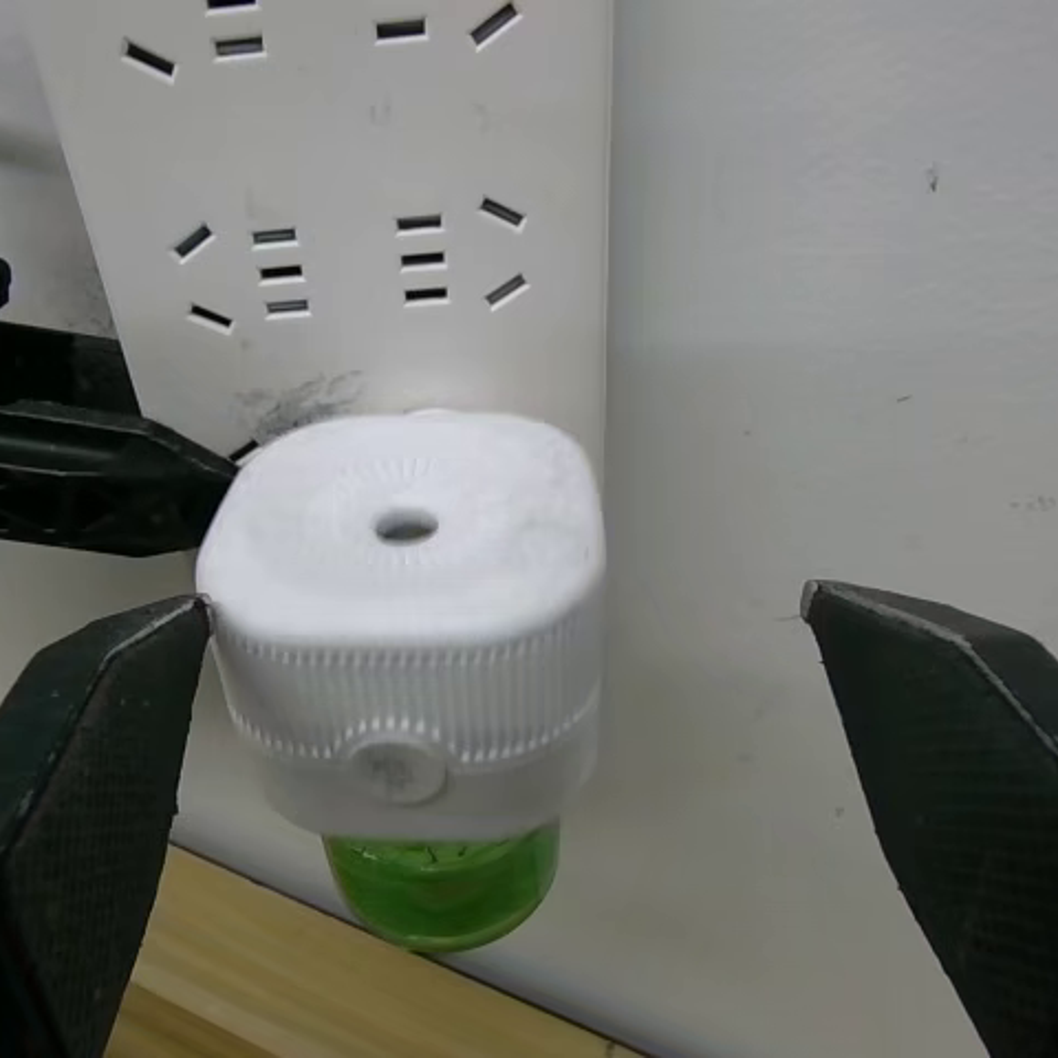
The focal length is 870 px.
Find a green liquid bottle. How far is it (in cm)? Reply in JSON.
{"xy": [444, 884], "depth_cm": 14.0}
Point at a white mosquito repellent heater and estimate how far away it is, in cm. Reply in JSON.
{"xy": [406, 583], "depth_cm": 10.8}
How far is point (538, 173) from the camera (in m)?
0.134
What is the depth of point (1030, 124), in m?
0.146
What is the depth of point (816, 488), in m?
0.194
